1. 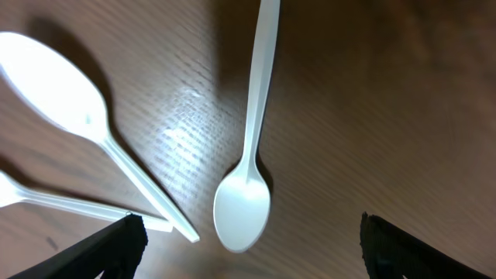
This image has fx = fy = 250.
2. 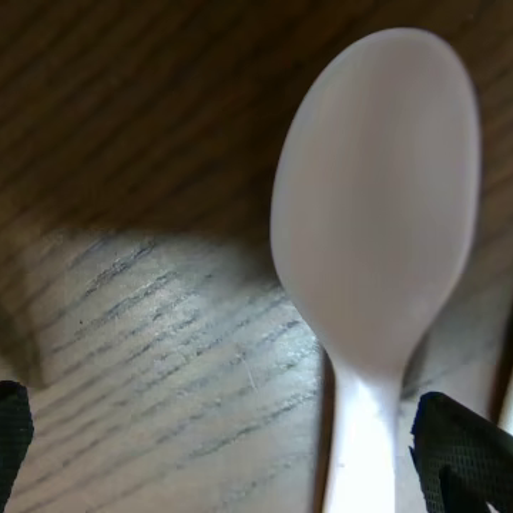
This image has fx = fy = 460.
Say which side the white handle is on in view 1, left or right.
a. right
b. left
b
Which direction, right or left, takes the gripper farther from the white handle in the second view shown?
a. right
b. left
b
